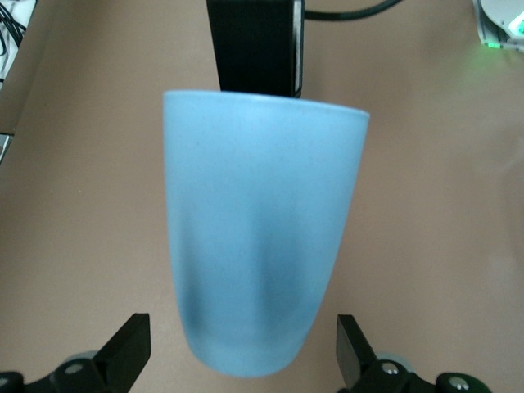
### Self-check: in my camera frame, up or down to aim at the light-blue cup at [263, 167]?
Up.

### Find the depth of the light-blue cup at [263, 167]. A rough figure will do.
132 millimeters.

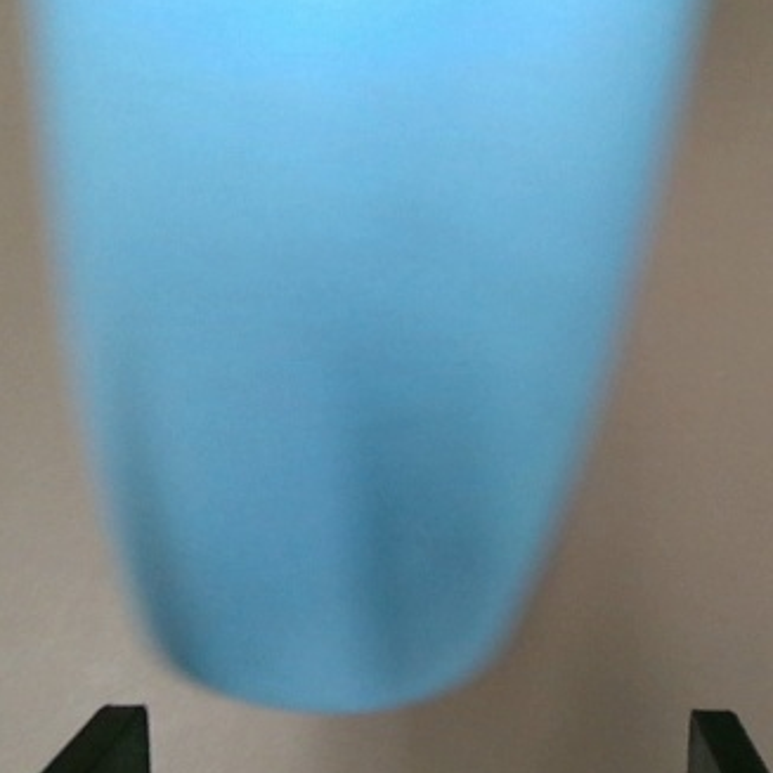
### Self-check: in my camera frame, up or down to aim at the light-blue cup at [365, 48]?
Up.

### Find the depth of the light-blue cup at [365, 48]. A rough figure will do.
315 millimeters.

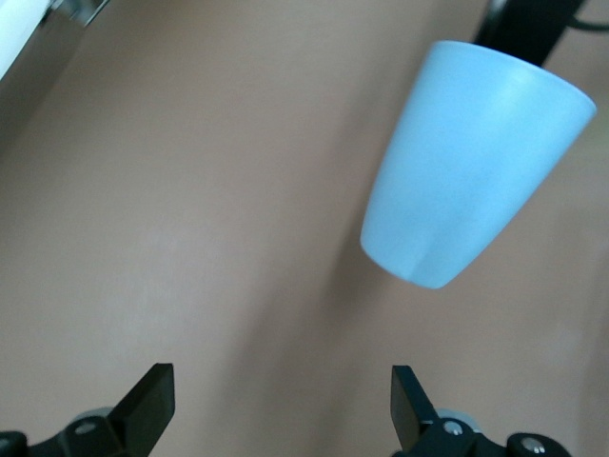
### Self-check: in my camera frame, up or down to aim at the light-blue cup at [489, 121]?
Up.

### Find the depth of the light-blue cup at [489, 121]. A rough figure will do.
228 millimeters.

